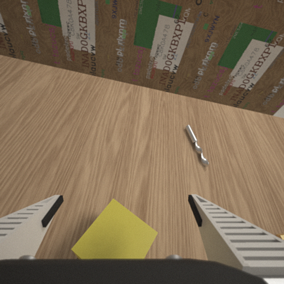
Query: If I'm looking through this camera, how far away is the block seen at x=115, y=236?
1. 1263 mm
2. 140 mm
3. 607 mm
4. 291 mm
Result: 2. 140 mm
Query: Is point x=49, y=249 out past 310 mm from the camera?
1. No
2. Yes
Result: 1. No
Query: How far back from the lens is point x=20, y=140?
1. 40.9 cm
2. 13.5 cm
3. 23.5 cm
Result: 3. 23.5 cm
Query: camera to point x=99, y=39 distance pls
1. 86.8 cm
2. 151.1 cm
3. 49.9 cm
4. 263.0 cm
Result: 3. 49.9 cm
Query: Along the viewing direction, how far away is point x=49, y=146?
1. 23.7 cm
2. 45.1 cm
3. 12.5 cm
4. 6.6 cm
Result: 1. 23.7 cm
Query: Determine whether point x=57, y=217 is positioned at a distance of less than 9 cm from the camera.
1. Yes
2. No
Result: 2. No
